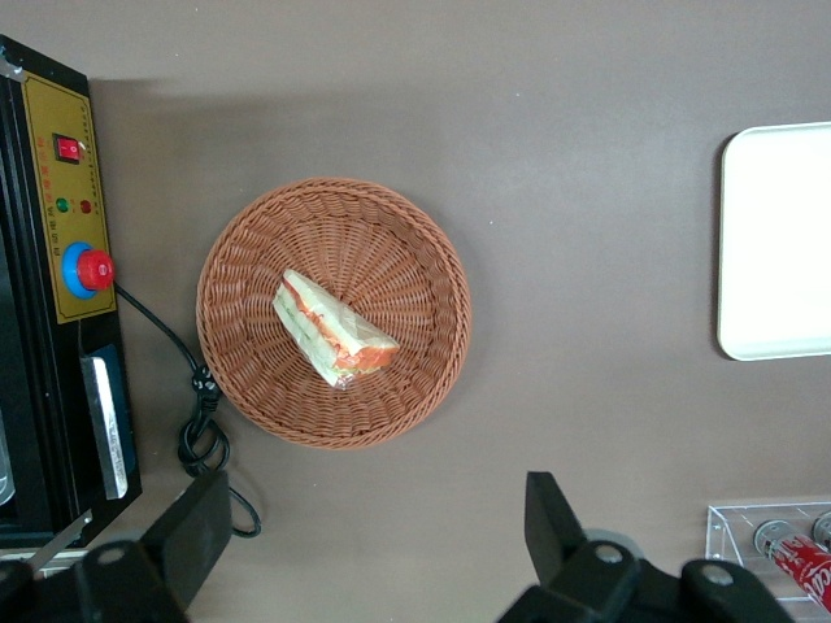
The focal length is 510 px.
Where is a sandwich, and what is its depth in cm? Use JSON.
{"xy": [333, 330], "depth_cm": 48.3}
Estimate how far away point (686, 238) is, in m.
0.578
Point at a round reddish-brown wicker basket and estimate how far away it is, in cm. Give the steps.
Position in the image: (248, 377)
Endpoints: (196, 314), (470, 314)
Size in the image = 470 - 196 = 274 px
True size ≈ 29.0 cm
Depth = focal length × true size / size in the image = 510 × 29.0 / 274 = 54.0 cm
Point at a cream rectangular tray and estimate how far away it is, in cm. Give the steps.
Position in the image: (779, 240)
Endpoints: (773, 126), (773, 358)
Size in the image = 358 - 126 = 232 px
True size ≈ 26.6 cm
Depth = focal length × true size / size in the image = 510 × 26.6 / 232 = 58.5 cm
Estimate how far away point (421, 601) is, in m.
0.652
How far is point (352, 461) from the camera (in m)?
0.620
